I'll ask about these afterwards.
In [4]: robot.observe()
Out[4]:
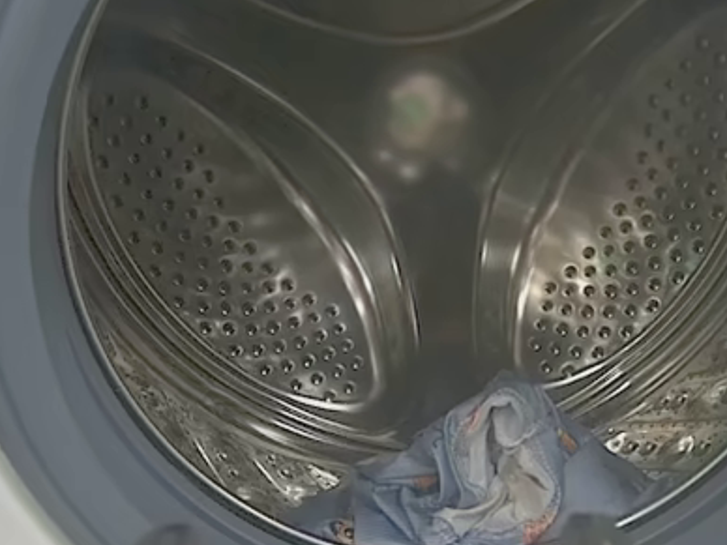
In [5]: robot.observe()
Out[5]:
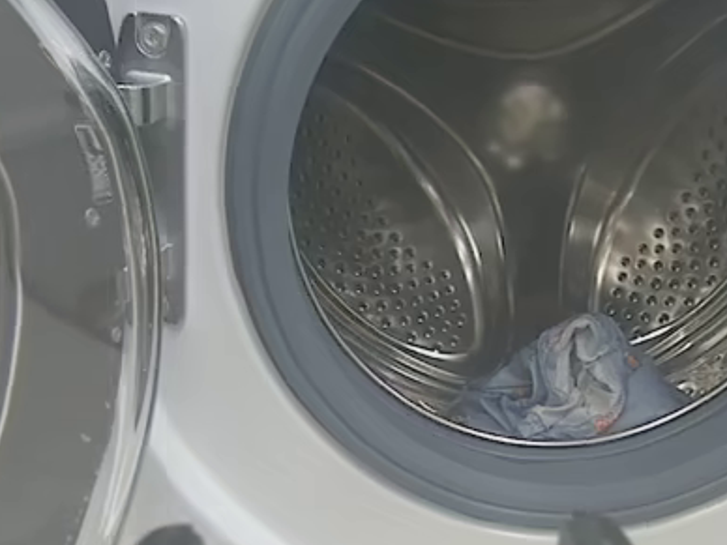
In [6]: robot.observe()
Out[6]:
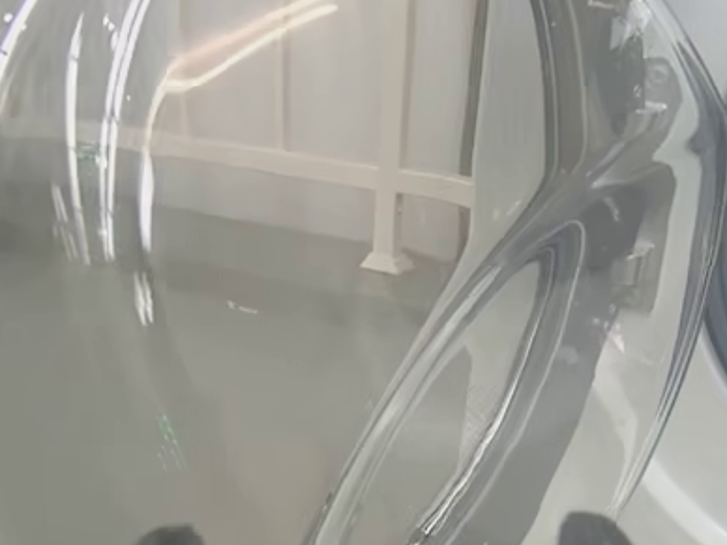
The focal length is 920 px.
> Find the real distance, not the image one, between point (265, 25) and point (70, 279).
around 7.5 centimeters
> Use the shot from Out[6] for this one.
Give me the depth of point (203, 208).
around 21.1 centimeters
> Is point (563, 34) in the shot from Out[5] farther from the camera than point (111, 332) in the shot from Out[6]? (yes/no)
yes
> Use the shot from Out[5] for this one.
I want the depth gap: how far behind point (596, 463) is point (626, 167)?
around 19.7 centimeters
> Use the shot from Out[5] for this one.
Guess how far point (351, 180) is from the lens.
around 68.8 centimeters
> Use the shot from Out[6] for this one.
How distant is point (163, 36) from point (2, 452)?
around 9.6 centimeters
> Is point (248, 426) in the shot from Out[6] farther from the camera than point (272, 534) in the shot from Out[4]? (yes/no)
no
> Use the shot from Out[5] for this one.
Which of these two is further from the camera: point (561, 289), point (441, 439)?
point (561, 289)
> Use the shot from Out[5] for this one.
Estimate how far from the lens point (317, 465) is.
around 45.6 centimeters
